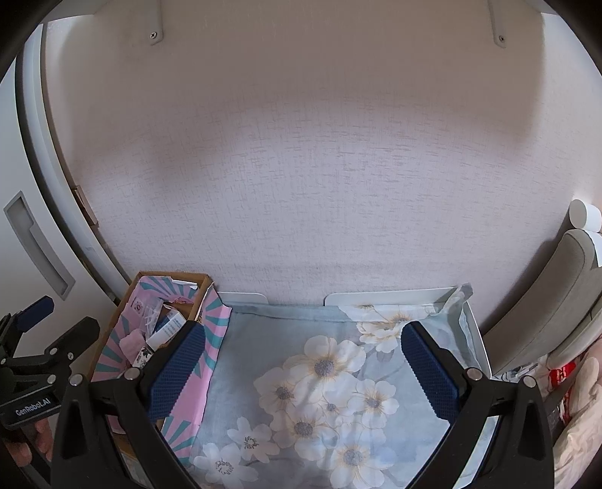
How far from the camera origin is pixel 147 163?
240mm

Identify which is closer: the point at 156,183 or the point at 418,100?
the point at 418,100

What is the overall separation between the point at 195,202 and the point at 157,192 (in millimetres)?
61

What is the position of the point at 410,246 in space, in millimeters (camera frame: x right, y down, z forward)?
(155, 1, 306)

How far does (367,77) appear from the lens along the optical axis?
0.172 m

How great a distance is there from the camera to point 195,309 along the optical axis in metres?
0.315

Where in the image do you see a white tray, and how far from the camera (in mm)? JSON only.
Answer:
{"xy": [478, 340], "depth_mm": 281}

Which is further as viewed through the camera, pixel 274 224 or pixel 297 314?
pixel 297 314

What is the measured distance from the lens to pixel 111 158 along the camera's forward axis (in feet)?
0.758

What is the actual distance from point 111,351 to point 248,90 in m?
0.441

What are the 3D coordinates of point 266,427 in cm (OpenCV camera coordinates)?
(-5.2, 27.0, 26.4)

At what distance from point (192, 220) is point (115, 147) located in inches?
6.37

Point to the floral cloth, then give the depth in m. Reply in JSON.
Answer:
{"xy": [321, 381], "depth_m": 0.318}

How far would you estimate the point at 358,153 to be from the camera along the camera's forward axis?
0.228m

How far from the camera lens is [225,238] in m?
0.318

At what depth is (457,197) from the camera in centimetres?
24.6

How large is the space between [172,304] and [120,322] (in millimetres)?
124

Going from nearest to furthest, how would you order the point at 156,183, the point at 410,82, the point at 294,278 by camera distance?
the point at 410,82 → the point at 156,183 → the point at 294,278

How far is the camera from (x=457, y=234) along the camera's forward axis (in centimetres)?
28.4
